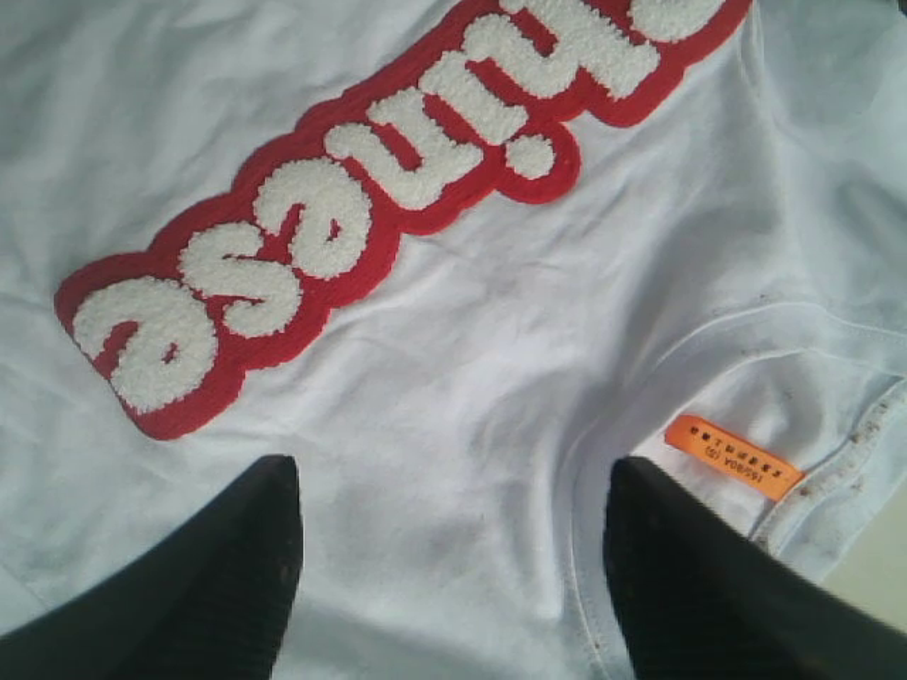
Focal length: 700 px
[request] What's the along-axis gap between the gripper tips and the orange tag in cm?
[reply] 11.3 cm
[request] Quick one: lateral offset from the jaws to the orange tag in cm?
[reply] 8.5 cm to the right
